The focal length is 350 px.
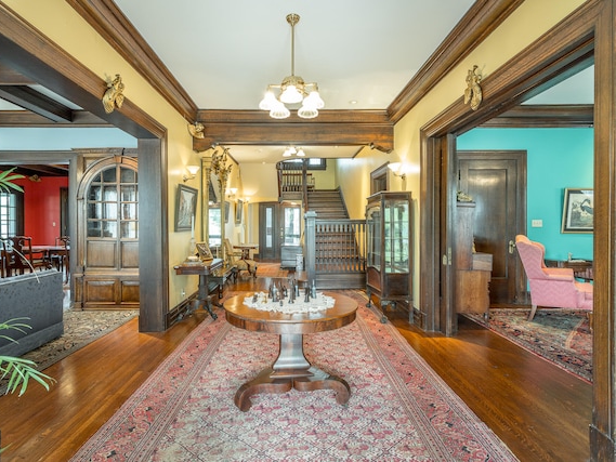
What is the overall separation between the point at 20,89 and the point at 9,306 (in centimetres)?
257

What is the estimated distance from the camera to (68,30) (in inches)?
98.0

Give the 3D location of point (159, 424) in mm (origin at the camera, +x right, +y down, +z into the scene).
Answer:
(-998, 1301, 2301)

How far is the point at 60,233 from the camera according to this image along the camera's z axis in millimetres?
10132

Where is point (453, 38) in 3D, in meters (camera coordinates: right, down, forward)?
(1.39, -1.86, 3.41)

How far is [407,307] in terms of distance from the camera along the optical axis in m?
5.12

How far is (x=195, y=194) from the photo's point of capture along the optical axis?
18.5 feet

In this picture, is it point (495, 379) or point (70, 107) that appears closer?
point (495, 379)

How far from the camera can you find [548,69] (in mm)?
2509

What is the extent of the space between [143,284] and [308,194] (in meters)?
8.32

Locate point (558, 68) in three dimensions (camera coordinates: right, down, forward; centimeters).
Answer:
(174, -113, 249)

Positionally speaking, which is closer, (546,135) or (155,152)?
(155,152)

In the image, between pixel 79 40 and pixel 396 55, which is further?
pixel 396 55

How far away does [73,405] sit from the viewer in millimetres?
2536

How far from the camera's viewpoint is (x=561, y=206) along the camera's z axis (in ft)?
19.9

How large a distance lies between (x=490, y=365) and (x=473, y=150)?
12.7ft

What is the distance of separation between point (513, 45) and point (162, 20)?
294cm

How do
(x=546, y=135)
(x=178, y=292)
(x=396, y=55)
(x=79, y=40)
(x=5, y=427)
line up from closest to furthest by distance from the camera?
1. (x=5, y=427)
2. (x=79, y=40)
3. (x=396, y=55)
4. (x=178, y=292)
5. (x=546, y=135)

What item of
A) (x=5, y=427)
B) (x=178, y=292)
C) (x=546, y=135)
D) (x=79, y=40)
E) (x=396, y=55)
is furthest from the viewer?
(x=546, y=135)

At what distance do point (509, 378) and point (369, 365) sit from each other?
1.19m

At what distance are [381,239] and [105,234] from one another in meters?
4.40

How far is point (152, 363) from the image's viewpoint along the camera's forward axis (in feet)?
11.0

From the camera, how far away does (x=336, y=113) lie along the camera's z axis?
18.5 ft
